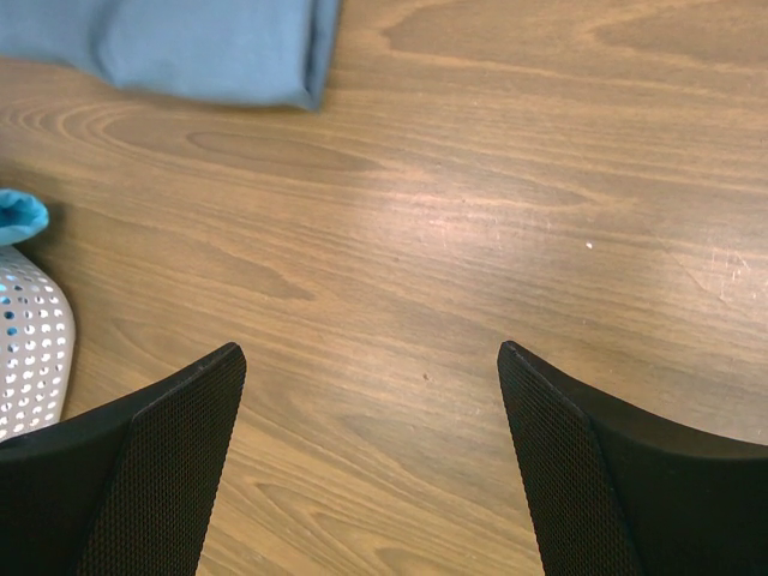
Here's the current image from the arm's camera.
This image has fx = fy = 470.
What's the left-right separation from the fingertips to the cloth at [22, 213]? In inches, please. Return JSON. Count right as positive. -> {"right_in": -11.0}
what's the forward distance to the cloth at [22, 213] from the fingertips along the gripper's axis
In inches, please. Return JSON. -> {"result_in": 8.0}
